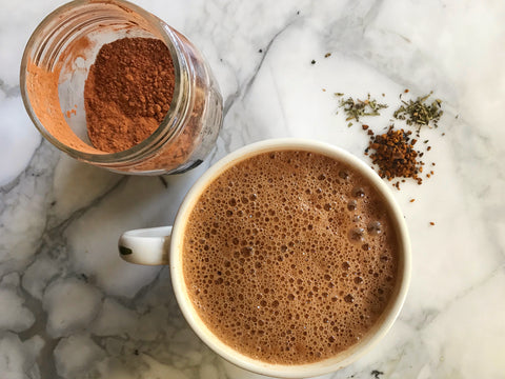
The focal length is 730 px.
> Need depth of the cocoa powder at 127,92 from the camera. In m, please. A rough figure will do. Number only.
0.29
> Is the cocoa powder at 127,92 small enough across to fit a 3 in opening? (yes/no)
yes
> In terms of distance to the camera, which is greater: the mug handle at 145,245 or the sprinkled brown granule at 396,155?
sprinkled brown granule
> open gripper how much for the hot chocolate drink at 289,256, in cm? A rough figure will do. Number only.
8
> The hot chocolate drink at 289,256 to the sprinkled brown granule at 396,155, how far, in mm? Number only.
76
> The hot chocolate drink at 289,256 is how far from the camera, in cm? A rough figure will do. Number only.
29
